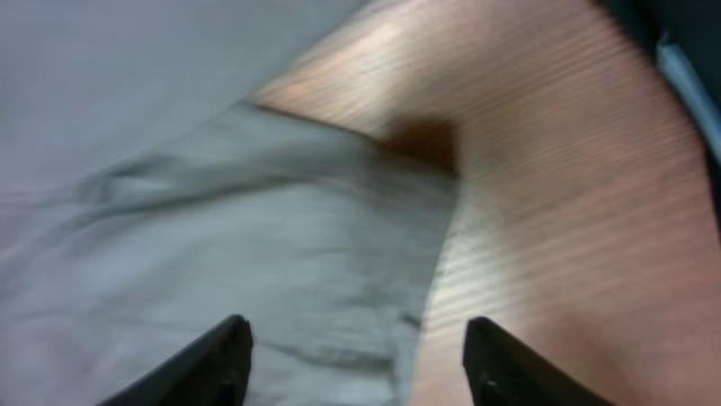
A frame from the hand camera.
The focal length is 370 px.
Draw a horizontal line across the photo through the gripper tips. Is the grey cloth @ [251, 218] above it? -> Yes.
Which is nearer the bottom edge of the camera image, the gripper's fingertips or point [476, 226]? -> The gripper's fingertips are closer to the bottom edge than point [476, 226].
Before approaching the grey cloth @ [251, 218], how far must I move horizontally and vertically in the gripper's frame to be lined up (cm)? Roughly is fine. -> It's 7 cm left and 4 cm down.
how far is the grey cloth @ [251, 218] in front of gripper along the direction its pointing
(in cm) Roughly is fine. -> 14 cm along the approach axis.
